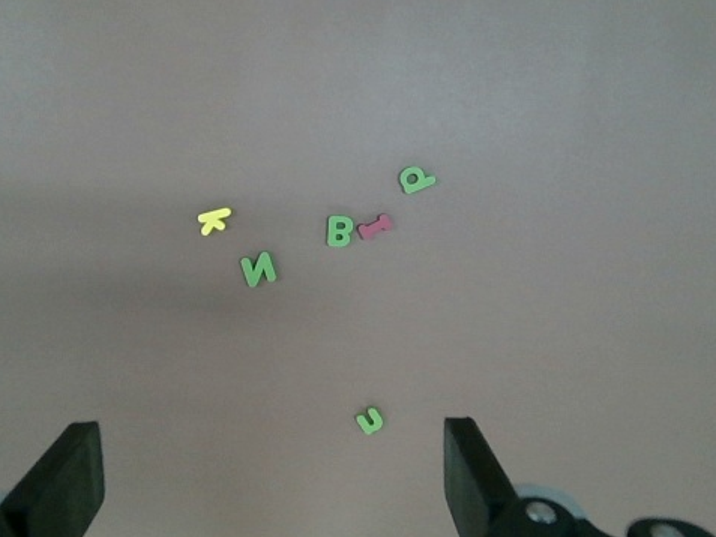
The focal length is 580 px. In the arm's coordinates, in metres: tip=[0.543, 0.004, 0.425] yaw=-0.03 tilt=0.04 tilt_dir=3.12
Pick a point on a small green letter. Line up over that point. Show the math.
Small green letter: pixel (341, 225)
Going straight down, the gripper lands at: (315, 226)
Gap right in the picture ≈ 0.026 m
Gap up in the picture ≈ 0.001 m
Picture right, in the arm's axes = (cos(yaw), sin(yaw)) = (cos(-0.03), sin(-0.03)) = (1.000, -0.030)
Picture up, in the arm's axes = (-sin(yaw), cos(yaw)) = (0.030, 1.000)
Move = gap right × picture right + gap up × picture up = 0.026 × (1.000, -0.030) + 0.001 × (0.030, 1.000) = (0.026, 0.000) m
Goal = tip + move = (0.543, 0.004) + (0.026, 0.000) = (0.569, 0.004) m
Length of the move = √(0.026² + 0.000²) = 0.026 m
Lined up before moving (within 0.02 m)? 0.026 ≥ 0.02, so no
